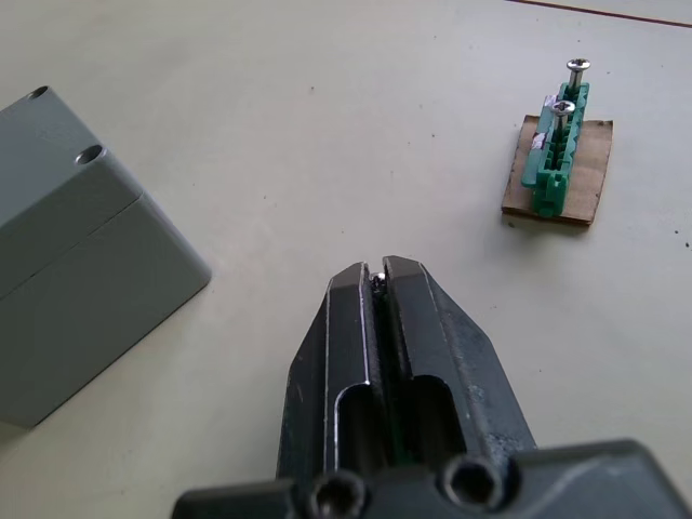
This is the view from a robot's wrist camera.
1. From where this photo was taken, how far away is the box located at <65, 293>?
112 millimetres
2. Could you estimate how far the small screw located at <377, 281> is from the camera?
93 millimetres
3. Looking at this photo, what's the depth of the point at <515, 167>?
145 millimetres
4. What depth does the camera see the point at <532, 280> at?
124 millimetres
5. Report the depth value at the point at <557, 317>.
117 millimetres
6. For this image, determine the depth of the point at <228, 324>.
136 millimetres
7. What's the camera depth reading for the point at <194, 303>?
143 millimetres
